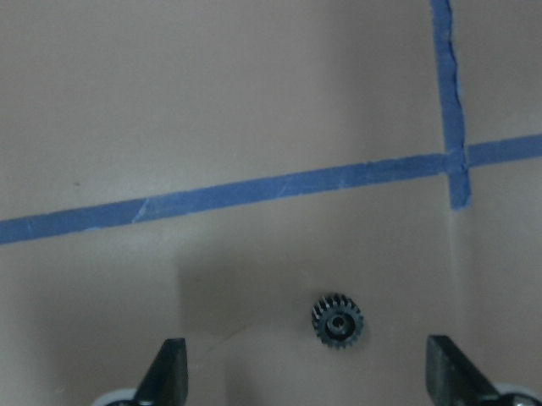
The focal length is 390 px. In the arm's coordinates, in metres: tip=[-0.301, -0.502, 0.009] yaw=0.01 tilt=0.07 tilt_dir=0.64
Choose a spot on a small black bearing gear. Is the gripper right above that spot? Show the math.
Small black bearing gear: at (337, 319)
Where the gripper would land: (298, 327)
Offset right in the image ≈ 0.017 m
Offset up in the image ≈ 0.005 m
Image right, in the arm's axes = (cos(yaw), sin(yaw)) = (cos(0.01), sin(0.01)) = (1.000, 0.010)
Image up, in the arm's axes = (-sin(yaw), cos(yaw)) = (-0.010, 1.000)
Move = offset right × image right + offset up × image up = 0.017 × (1.000, 0.010) + 0.005 × (-0.010, 1.000) = (0.017, 0.005) m
Target = tip + move = (-0.301, -0.502) + (0.017, 0.005) = (-0.284, -0.497) m
Distance to move = √(0.017² + 0.005²) = 0.018 m
Lined up (within 0.02 m)? 0.018 < 0.02, so yes
